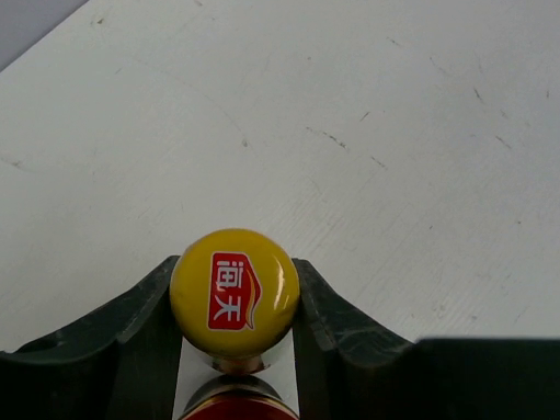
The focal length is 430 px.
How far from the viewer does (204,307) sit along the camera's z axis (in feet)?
0.357

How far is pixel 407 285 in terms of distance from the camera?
1.004 feet

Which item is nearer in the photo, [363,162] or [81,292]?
[81,292]

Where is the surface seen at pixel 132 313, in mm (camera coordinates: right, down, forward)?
(-33, 23, 93)

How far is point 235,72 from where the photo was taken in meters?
0.339

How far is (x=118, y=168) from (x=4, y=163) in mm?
82

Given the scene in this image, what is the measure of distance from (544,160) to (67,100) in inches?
14.62

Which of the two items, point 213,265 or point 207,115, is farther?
point 207,115

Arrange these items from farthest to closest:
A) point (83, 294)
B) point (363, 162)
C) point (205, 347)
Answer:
1. point (363, 162)
2. point (83, 294)
3. point (205, 347)

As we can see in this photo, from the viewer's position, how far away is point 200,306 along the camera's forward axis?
10.9 centimetres

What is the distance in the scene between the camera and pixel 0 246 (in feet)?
0.920

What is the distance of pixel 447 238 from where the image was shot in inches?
12.58

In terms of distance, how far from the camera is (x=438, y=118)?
348 millimetres

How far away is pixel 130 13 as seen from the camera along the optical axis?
34.4 centimetres

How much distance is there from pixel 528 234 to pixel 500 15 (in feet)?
0.639

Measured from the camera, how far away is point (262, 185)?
1.034ft

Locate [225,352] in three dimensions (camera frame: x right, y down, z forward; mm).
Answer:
(-14, 36, 108)

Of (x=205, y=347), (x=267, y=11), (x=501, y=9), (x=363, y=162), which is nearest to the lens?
(x=205, y=347)

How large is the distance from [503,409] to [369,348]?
4.5 centimetres

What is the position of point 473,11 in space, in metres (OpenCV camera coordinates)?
(0.167, -0.172, 0.384)

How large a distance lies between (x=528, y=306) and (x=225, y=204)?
22.7cm

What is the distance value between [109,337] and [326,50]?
1.061ft

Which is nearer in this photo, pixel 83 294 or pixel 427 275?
pixel 83 294
